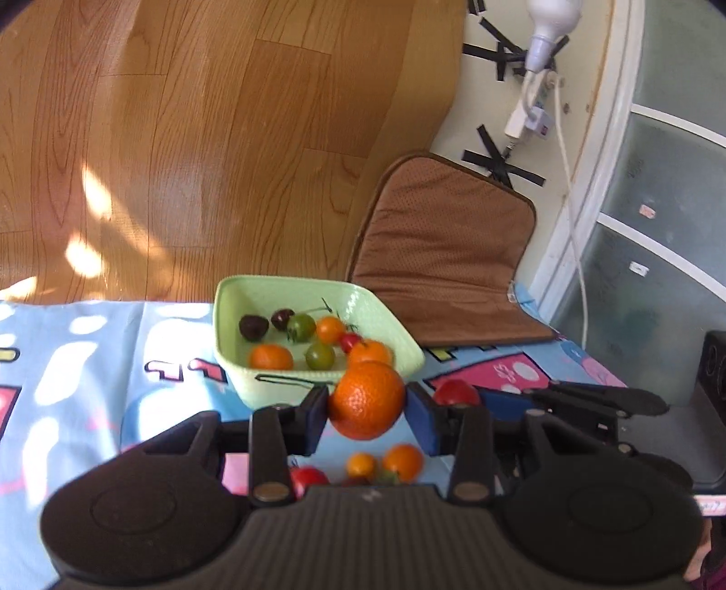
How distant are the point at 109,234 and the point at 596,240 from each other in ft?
2.83

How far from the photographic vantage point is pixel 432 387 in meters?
0.34

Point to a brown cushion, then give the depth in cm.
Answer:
(444, 254), 54.3 cm

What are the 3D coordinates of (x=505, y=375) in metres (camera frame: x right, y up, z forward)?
(0.169, -0.078, 0.400)

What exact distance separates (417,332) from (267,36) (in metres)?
0.40

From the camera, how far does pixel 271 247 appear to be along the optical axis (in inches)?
16.98

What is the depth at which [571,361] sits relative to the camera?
486 mm

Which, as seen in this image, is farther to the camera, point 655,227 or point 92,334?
point 655,227

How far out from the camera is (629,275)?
0.55 metres

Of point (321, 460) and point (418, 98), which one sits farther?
point (418, 98)

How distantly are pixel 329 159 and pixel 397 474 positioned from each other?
1.162 ft

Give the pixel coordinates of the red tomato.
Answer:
(455, 391)

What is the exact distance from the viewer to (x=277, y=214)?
1.346 feet

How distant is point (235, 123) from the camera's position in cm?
30.9

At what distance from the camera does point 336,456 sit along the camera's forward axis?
0.773 feet

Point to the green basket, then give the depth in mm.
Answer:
(290, 381), 228 mm

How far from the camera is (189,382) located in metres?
0.25

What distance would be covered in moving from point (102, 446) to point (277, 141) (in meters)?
0.35

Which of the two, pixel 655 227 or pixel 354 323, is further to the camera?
pixel 655 227

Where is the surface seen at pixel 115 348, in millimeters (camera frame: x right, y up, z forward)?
(-240, -33, 250)
